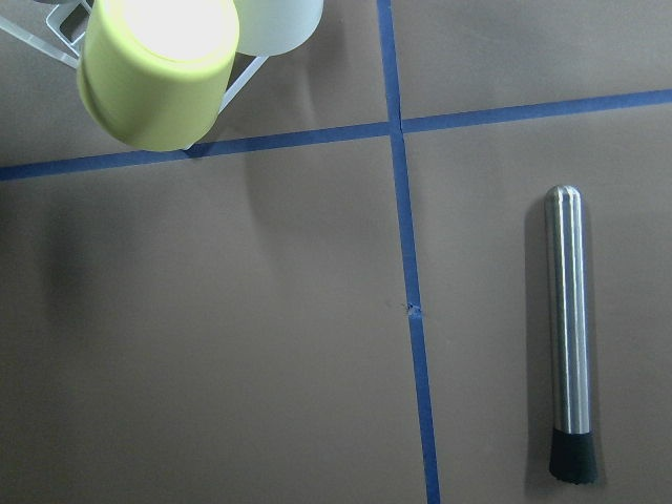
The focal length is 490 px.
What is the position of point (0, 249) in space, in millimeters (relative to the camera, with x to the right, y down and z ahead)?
(-251, -4, 363)

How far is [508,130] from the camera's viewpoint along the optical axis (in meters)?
0.35

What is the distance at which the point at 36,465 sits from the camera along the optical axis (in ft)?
1.23

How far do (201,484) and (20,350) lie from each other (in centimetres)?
17.1

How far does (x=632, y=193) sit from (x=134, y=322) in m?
0.38

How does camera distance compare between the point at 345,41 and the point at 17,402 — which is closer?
the point at 345,41

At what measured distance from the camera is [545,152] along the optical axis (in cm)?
34.9

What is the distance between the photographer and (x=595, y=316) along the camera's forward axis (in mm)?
356

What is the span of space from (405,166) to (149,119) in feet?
0.60

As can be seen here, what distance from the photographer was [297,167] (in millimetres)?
354

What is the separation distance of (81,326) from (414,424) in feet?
0.85

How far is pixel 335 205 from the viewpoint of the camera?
1.165ft

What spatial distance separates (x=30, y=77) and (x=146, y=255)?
0.15 metres

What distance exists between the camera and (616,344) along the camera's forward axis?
35.7 cm

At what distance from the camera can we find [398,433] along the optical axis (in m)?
0.37

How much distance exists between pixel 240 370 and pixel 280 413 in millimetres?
44

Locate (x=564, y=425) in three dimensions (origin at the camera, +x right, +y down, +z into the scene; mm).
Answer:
(162, 122, 347)

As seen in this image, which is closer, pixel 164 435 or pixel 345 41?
pixel 345 41

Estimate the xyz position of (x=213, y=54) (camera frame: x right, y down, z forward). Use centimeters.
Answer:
(-5.2, -8.4, 20.5)

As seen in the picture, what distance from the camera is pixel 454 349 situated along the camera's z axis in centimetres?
36.1
